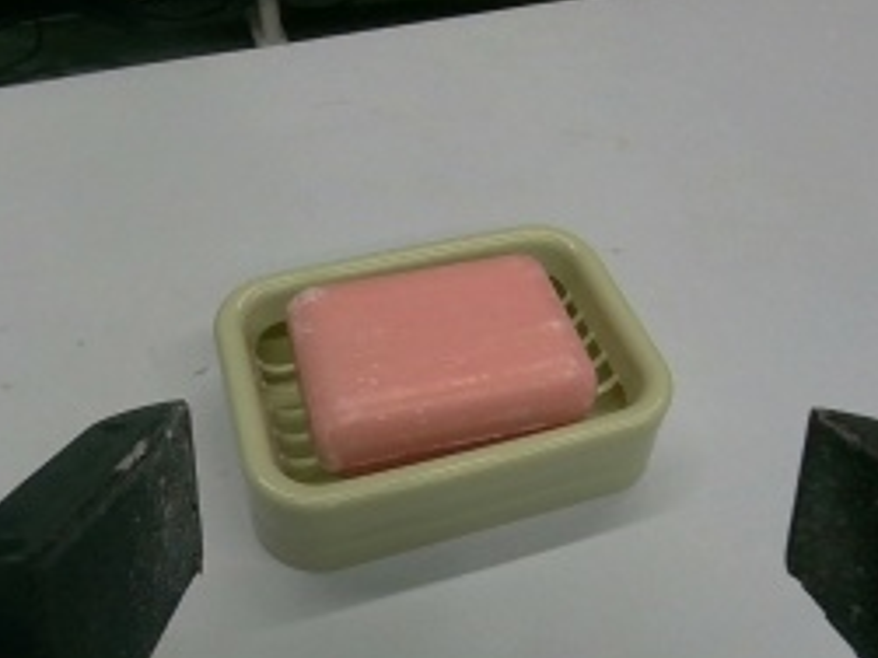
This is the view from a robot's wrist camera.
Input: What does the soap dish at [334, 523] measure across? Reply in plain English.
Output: 4.7 inches or so.
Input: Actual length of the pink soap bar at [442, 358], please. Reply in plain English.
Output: Roughly 2.9 inches at its longest.
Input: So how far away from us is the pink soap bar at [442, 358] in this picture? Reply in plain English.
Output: Roughly 7.8 inches.
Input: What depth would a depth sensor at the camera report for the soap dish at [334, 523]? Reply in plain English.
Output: Roughly 7.6 inches from the viewpoint.
